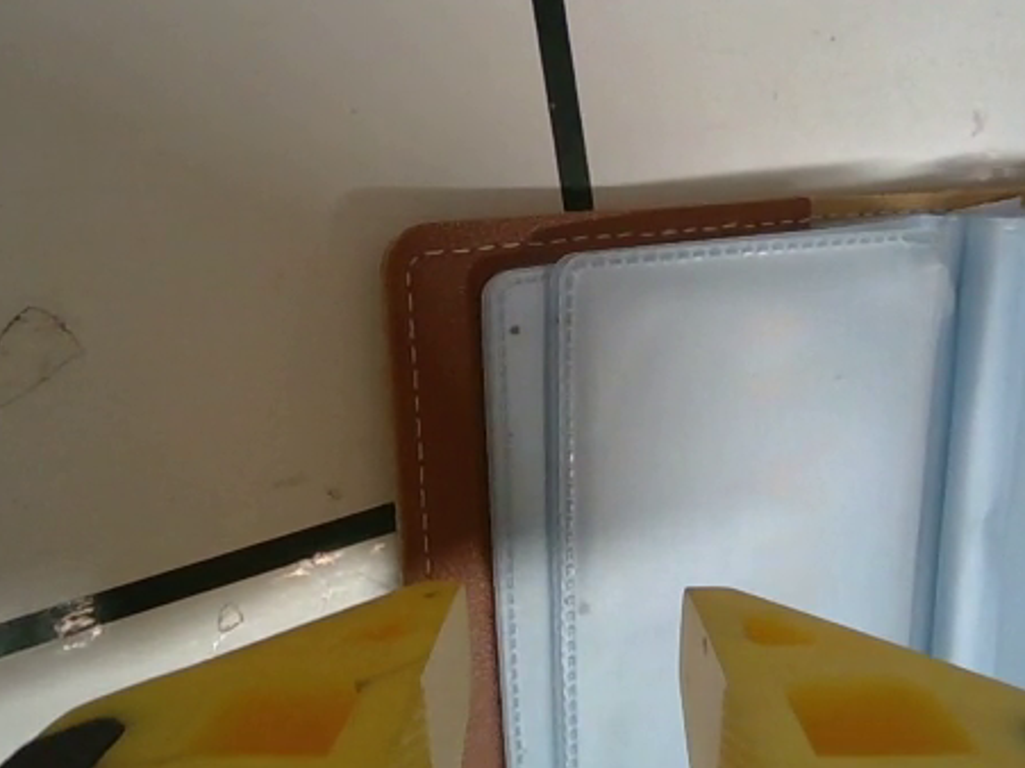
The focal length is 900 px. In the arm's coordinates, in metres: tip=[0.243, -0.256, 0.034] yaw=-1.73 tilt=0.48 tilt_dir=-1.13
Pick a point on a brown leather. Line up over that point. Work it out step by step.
Brown leather: pixel (442, 262)
Where the gripper would land: (522, 561)
Gap right in the picture ≈ -0.008 m
Gap up in the picture ≈ 0.036 m
Picture right, in the arm's axes = (cos(yaw), sin(yaw)) = (cos(-1.73), sin(-1.73)) = (-0.159, -0.987)
Picture up, in the arm's axes = (-sin(yaw), cos(yaw)) = (0.987, -0.159)
Move = gap right * picture right + gap up * picture up = -0.008 * (-0.159, -0.987) + 0.036 * (0.987, -0.159) = (0.037, 0.002) m
Target = tip + move = (0.243, -0.256) + (0.037, 0.002) = (0.280, -0.254) m
Length of the move = sqrt(0.037^2 + 0.002^2) = 0.037 m
Lined up to begin with (within 0.02 m)? 0.037 >= 0.02, so no
